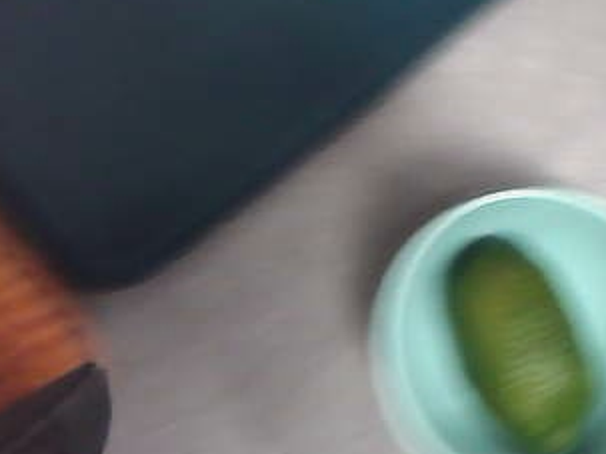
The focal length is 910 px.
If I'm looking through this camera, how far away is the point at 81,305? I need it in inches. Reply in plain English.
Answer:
Close to 16.1 inches.
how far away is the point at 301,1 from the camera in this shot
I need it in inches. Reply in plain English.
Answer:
Roughly 17.0 inches.
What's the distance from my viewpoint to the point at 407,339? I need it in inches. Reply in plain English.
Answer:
14.3 inches from the camera.
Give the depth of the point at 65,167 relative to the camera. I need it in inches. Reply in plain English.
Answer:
Depth: 16.5 inches.
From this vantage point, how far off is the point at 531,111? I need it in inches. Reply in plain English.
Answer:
It's 16.2 inches away.
